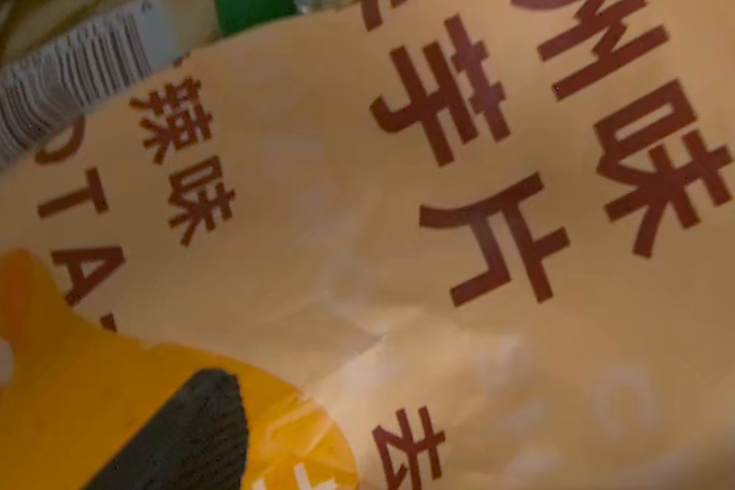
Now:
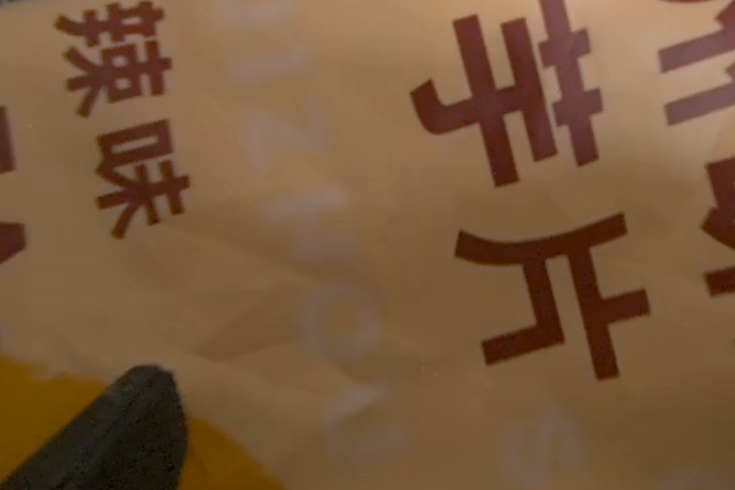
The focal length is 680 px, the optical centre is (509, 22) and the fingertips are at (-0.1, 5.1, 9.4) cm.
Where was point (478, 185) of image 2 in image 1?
[427, 167]
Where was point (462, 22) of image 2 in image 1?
[395, 52]
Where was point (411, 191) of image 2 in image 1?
[383, 177]
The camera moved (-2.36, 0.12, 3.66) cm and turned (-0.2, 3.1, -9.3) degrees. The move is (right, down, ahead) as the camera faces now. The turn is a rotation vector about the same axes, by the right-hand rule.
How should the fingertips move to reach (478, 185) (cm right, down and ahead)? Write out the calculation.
Same point in image 1: (427, 167)
Lens distortion: small
With the camera's turn undone = (427, 167) rotated by (0.2, -3.1, 9.3) degrees = (367, 148)
Shift in x = 367 - 478 = -111 px
Pixels from centre = 367 - 509 = -142 px
Depth = (focal length * move right - pixels from centre * move ahead) / shift = (680 * (-2.36) - (-142) * 3.66) / (-111) = (-1604.8 - (-519.72)) / (-111) = -1085.08 / (-111) = 9.8 cm
Right of the camera = (x - centre x) * depth / focal length = (478 - 509) * 9.8 / 680 = -0.4 cm
Down from the camera = (y - centre y) * depth / focal length = (185 - 22) * 9.8 / 680 = 2.3 cm
From the fingertips = (right, down, depth) - fingertips = (-0.4, 2.3, 9.8) - (-0.1, 5.1, 9.4) = (-0.3, -2.8, 0.4) cm
Would the fingertips close on that exact spot? no
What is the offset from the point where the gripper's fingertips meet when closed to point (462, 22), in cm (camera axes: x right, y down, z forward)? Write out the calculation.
Same point in image 1: (395, 52)
Lens distortion: small
With the camera's turn undone = (395, 52) rotated by (0.2, -3.1, 9.3) degrees = (354, 28)
Shift in x = 354 - 462 = -108 px
Pixels from centre = 354 - 509 = -155 px
Depth = (focal length * move right - pixels from centre * move ahead) / shift = (680 * (-2.36) - (-155) * 3.66) / (-108) = (-1604.8 - (-567.3)) / (-108) = -1037.5 / (-108) = 9.6 cm
Right of the camera = (x - centre x) * depth / focal length = (462 - 509) * 9.6 / 680 = -0.7 cm
Down from the camera = (y - centre y) * depth / focal length = (22 - 22) * 9.6 / 680 = 0.0 cm
From the fingertips = (right, down, depth) - fingertips = (-0.7, 0.0, 9.6) - (-0.1, 5.1, 9.4) = (-0.6, -5.1, 0.2) cm
Would the fingertips close on that exact spot? no
